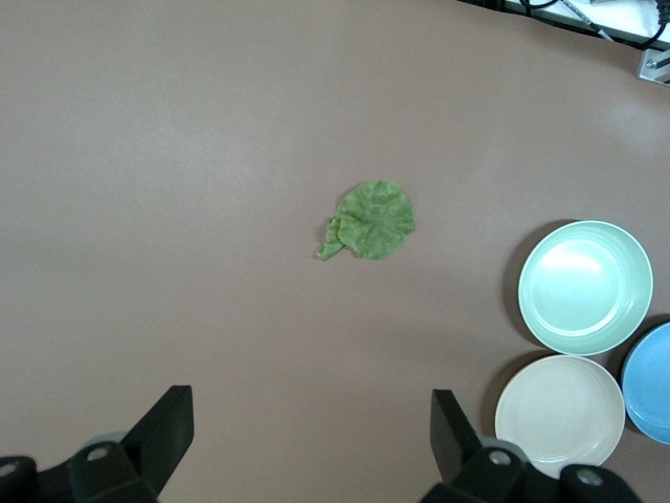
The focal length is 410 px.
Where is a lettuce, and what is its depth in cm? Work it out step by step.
Location: (376, 219)
Endpoints: (328, 220), (415, 220)
Size in the image = 415 - 328 = 87 px
Physical size ≈ 12.5 cm
Depth = focal length · physical size / size in the image = 410 · 12.5 / 87 = 58.9 cm
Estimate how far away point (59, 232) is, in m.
0.58
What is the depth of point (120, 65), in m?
0.56
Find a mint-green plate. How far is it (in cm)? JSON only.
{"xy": [585, 286], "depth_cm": 59.9}
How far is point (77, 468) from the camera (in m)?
0.10
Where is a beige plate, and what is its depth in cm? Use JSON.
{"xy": [560, 414], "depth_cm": 61.7}
